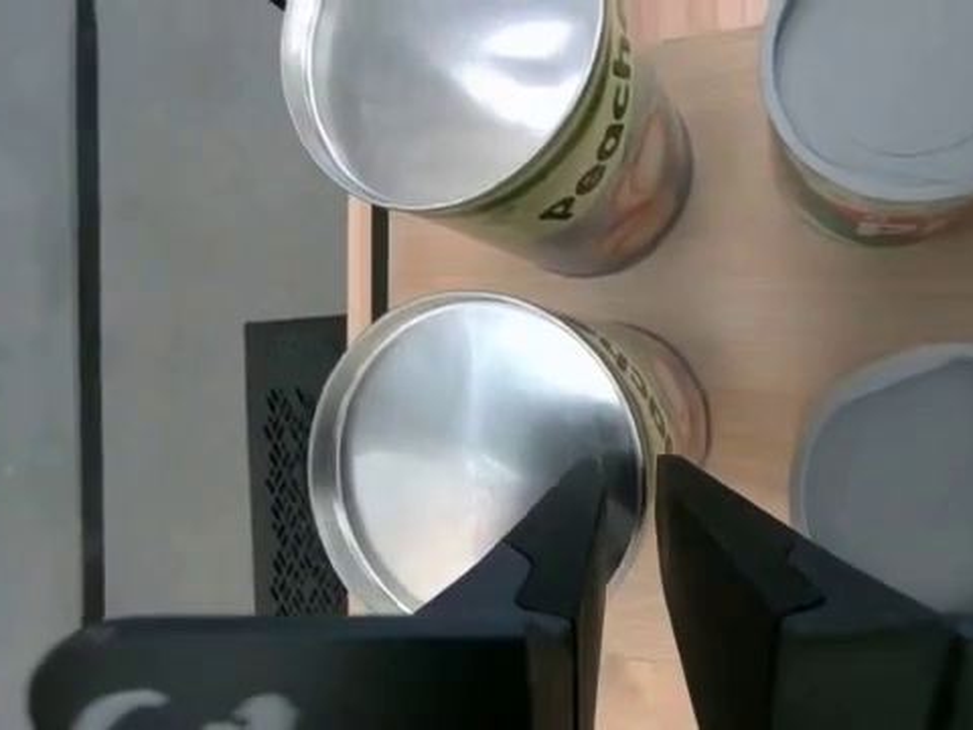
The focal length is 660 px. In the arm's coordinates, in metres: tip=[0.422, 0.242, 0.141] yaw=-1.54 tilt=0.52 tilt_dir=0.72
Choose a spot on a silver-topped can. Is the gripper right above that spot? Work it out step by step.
Silver-topped can: pixel (481, 447)
Going straight down, the gripper lands at: (629, 485)
Offset right in the image ≈ -0.027 m
Offset up in the image ≈ 0.006 m
Image right, in the arm's axes = (cos(yaw), sin(yaw)) = (cos(-1.54), sin(-1.54)) = (0.031, -1.000)
Image up, in the arm's axes = (-sin(yaw), cos(yaw)) = (1.000, 0.031)
Move = offset right × image right + offset up × image up = -0.027 × (0.031, -1.000) + 0.006 × (1.000, 0.031) = (0.005, 0.027) m
Goal = tip + move = (0.422, 0.242) + (0.005, 0.027) = (0.427, 0.269) m
Distance to move = √(0.005² + 0.027²) = 0.027 m
Lined up (within 0.02 m)? 0.027 ≥ 0.02, so no
